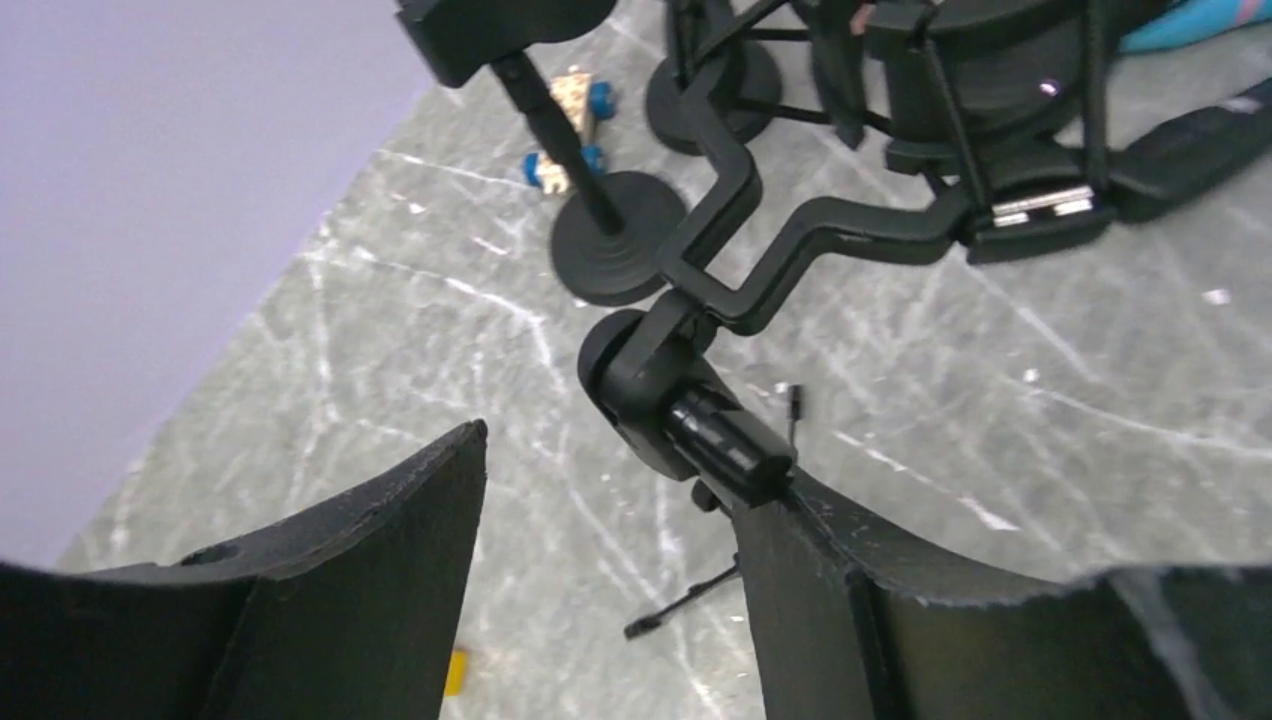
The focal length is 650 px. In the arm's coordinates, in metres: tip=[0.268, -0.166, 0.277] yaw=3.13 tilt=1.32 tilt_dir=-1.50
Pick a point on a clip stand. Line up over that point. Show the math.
Clip stand: at (624, 210)
Going straight down, the gripper lands at: (766, 569)
Gap right in the picture ≈ -0.082 m
Gap up in the picture ≈ 0.255 m
Picture right, in the arm's axes = (cos(yaw), sin(yaw)) = (cos(3.13), sin(3.13)) = (-1.000, 0.012)
Picture up, in the arm's axes = (-sin(yaw), cos(yaw)) = (-0.012, -1.000)
Move = gap right * picture right + gap up * picture up = -0.082 * (-1.000, 0.012) + 0.255 * (-0.012, -1.000) = (0.079, -0.256) m
Goal = tip + move = (0.268, -0.166) + (0.079, -0.256) = (0.347, -0.422) m
Distance to move = sqrt(0.079^2 + (-0.256)^2) = 0.268 m
Lined up before moving (within 0.02 m)? 0.268 >= 0.02, so no
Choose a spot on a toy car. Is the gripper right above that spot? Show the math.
Toy car: at (585, 96)
Going straight down, the gripper lands at: (766, 569)
Gap right in the picture ≈ -0.111 m
Gap up in the picture ≈ 0.363 m
Picture right, in the arm's axes = (cos(yaw), sin(yaw)) = (cos(3.13), sin(3.13)) = (-1.000, 0.012)
Picture up, in the arm's axes = (-sin(yaw), cos(yaw)) = (-0.012, -1.000)
Move = gap right * picture right + gap up * picture up = -0.111 * (-1.000, 0.012) + 0.363 * (-0.012, -1.000) = (0.107, -0.364) m
Goal = tip + move = (0.268, -0.166) + (0.107, -0.364) = (0.375, -0.530) m
Distance to move = sqrt(0.107^2 + (-0.364)^2) = 0.379 m
Lined up (within 0.02 m)? 0.379 >= 0.02, so no
